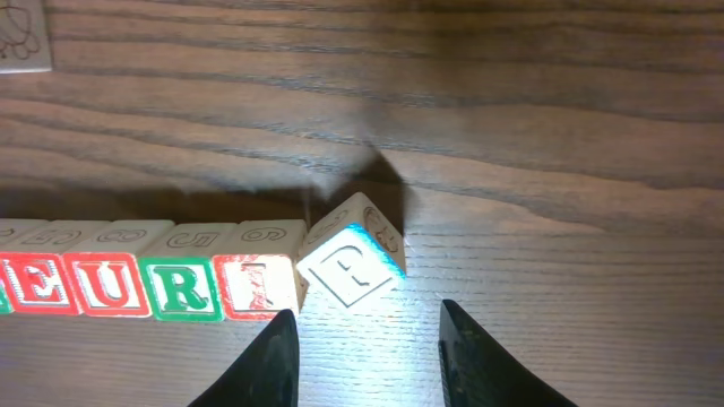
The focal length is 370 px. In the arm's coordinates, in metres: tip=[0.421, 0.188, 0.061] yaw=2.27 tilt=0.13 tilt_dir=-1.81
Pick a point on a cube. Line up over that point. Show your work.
Cube: at (353, 249)
Going straight down, the gripper lands at: (366, 265)
Error right in the image ≈ -0.005 m
Error up in the image ≈ 0.005 m
Image right, in the arm's axes = (cos(yaw), sin(yaw)) = (cos(2.27), sin(2.27)) = (-0.644, 0.765)
Image up, in the arm's axes = (-sin(yaw), cos(yaw)) = (-0.765, -0.644)
Move = error right × image right + error up × image up = -0.005 × (-0.644, 0.765) + 0.005 × (-0.765, -0.644) = (-0.001, -0.007) m
Goal = tip + move = (0.421, 0.188) + (-0.001, -0.007) = (0.420, 0.181) m
Length of the move = √((-0.001)² + (-0.007)²) = 0.007 m
Already lined up (within 0.02 m)? 0.007 < 0.02, so yes
